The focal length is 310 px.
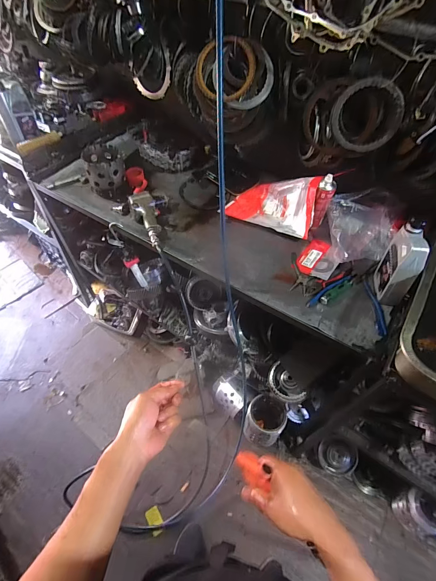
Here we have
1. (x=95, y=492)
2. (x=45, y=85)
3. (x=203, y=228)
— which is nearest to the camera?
(x=95, y=492)

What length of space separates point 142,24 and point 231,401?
1465 mm

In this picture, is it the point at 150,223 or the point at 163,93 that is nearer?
the point at 150,223

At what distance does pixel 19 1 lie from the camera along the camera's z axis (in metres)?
1.342

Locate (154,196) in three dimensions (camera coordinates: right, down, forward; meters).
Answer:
(-0.224, -0.331, 1.074)

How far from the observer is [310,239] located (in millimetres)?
1019

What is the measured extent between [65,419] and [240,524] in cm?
88.9

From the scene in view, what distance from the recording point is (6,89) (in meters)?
1.149

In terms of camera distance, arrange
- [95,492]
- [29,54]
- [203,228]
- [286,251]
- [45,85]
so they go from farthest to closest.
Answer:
1. [29,54]
2. [45,85]
3. [203,228]
4. [286,251]
5. [95,492]

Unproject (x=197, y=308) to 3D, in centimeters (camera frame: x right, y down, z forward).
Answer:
(-7.9, 6.8, 118.9)

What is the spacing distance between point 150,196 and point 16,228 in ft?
5.390

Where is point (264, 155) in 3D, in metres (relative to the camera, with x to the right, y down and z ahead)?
(0.182, -0.525, 1.190)

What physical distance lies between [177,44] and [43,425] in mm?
1670

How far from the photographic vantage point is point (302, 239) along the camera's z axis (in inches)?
39.83

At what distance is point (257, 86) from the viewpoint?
0.912m

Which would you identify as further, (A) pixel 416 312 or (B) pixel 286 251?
(B) pixel 286 251

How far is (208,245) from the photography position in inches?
40.38

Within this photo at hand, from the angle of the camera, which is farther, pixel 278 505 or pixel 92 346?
pixel 92 346

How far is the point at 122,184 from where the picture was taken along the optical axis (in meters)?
1.185

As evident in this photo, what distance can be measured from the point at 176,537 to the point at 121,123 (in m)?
1.842

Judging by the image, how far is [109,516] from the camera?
1.289 ft

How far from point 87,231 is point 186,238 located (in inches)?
28.17

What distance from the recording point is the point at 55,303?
181.3cm
